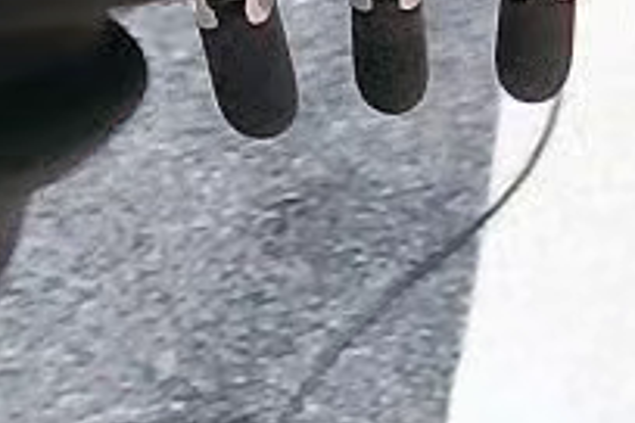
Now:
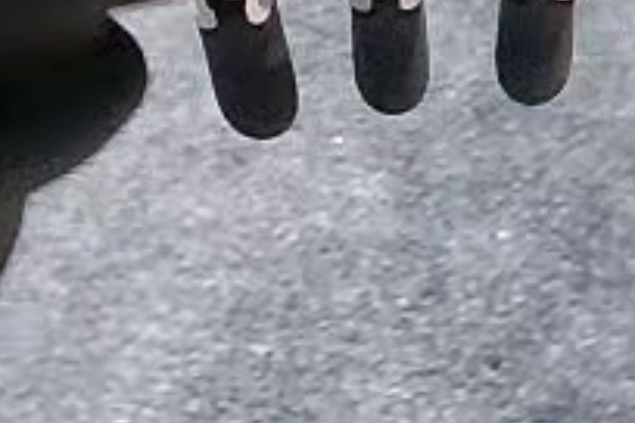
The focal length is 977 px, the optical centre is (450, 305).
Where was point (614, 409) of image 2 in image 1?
[389, 190]
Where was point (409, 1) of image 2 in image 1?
on the gripper
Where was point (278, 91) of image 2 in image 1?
on the gripper
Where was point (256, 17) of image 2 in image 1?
on the gripper
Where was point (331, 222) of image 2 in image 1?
out of view
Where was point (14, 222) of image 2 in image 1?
on the gripper
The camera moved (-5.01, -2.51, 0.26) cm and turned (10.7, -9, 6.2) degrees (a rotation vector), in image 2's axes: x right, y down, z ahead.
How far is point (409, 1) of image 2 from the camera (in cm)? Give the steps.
In image 1: it moves with the camera, so can't triangulate
Depth ≈ 16.0 cm
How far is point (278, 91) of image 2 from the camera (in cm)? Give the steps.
In image 1: it moves with the camera, so can't triangulate
Depth ≈ 17.5 cm
